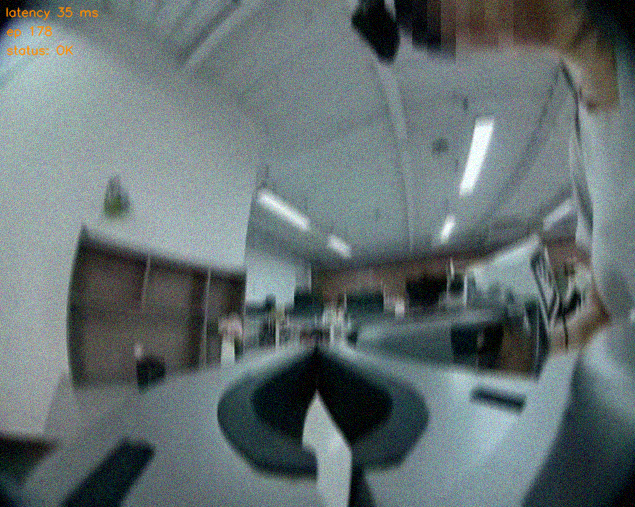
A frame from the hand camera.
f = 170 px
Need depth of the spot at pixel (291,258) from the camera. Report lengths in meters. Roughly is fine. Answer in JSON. {"result_m": 5.6}
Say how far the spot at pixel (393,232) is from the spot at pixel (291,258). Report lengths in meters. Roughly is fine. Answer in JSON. {"result_m": 3.2}
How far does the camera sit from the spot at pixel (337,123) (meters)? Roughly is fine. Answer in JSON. {"result_m": 1.6}
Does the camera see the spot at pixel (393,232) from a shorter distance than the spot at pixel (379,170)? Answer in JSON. {"result": false}
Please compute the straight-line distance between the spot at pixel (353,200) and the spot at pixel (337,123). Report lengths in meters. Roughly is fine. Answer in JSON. {"result_m": 1.6}
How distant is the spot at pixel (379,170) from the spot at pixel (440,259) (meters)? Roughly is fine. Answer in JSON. {"result_m": 3.6}
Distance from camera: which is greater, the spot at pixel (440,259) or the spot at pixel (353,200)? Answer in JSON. {"result": "spot at pixel (440,259)"}
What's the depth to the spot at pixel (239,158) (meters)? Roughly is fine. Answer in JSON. {"result_m": 1.3}
